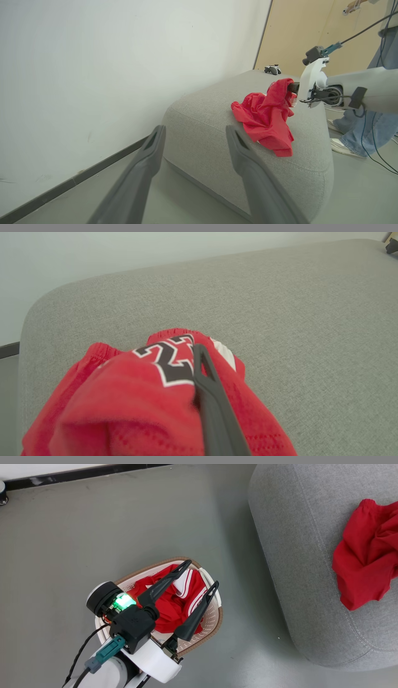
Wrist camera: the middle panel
camera depth of the grey seat seen at <330, 319> ... 318 millimeters
depth at the surface at <320, 404> ... 216 millimeters
the surface at <328, 423> range from camera ... 203 millimeters
